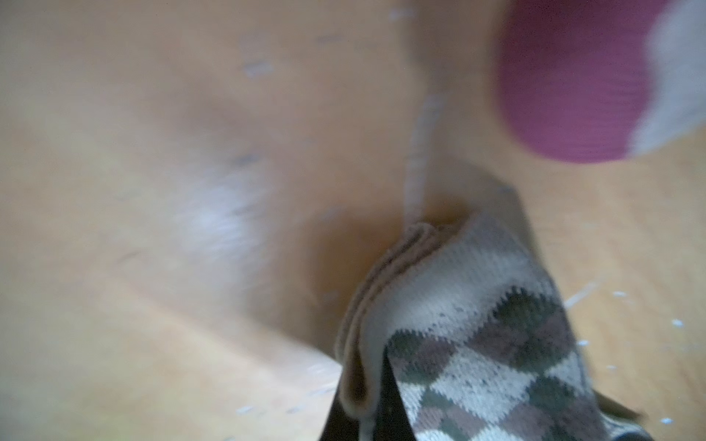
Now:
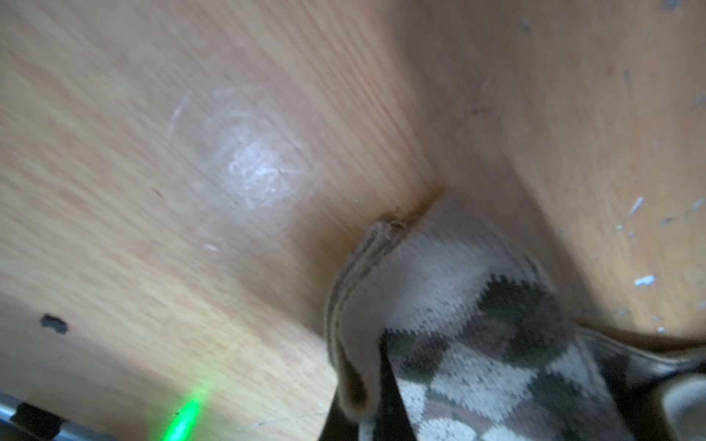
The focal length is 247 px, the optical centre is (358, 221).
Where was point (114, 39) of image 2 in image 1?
out of view
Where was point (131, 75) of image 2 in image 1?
out of view
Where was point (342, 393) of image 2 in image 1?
on the gripper
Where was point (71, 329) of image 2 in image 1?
out of view
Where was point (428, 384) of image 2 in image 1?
moved
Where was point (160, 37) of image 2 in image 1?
out of view
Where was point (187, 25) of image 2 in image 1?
out of view
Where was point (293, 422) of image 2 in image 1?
out of view
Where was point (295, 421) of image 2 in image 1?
out of view
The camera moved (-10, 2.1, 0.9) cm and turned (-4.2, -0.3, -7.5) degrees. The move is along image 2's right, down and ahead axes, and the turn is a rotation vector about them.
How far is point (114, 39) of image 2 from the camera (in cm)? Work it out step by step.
Match in image 1: out of view, so can't triangulate
Depth: about 5.4 cm
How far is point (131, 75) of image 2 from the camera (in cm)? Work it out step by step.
Match in image 1: out of view, so can't triangulate
Depth: about 5.7 cm
